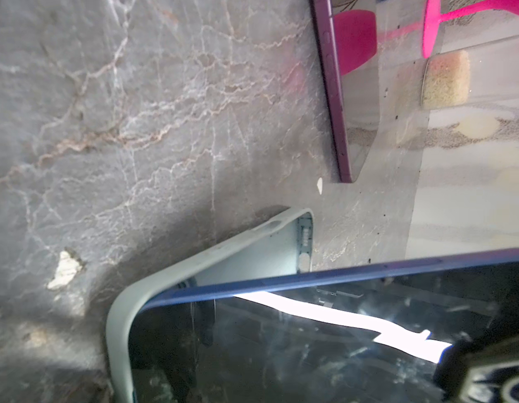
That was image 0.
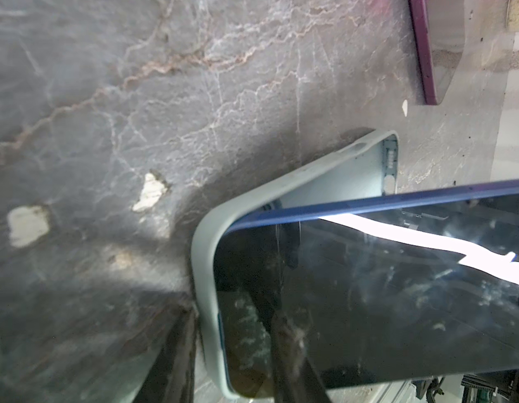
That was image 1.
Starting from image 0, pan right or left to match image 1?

left

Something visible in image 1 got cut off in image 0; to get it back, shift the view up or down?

down

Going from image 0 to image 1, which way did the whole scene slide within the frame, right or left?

right

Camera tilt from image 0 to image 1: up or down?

down

